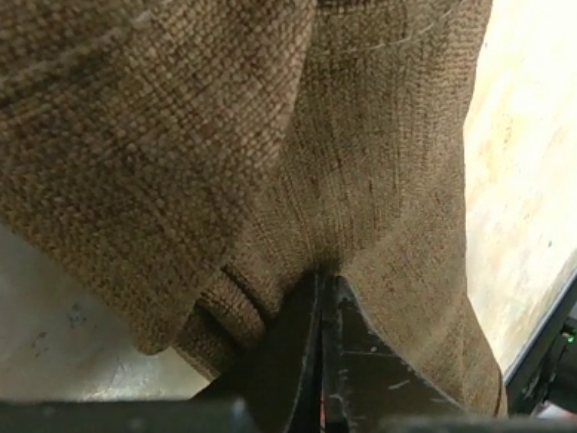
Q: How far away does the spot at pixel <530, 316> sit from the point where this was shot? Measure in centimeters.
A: 40.9 centimeters
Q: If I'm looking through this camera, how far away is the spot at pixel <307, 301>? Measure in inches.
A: 4.9 inches
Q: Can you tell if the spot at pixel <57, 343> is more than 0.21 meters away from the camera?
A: no
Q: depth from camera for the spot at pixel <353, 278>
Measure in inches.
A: 5.9 inches
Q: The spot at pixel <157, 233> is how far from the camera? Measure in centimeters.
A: 9.2 centimeters
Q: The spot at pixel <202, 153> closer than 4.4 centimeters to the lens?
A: no
